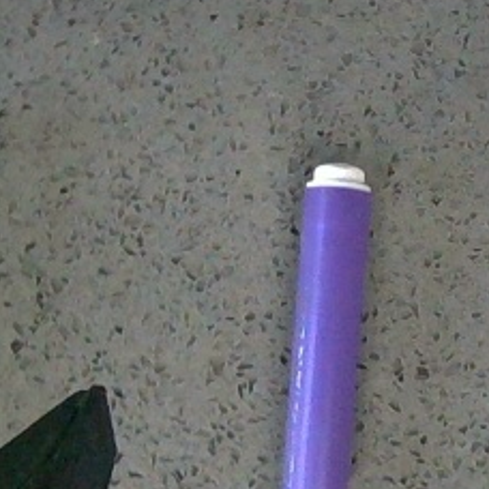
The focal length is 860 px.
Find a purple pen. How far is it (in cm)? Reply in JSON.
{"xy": [337, 206], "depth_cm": 20.0}
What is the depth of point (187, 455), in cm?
20.7
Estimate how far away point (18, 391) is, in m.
0.20
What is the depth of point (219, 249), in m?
0.21
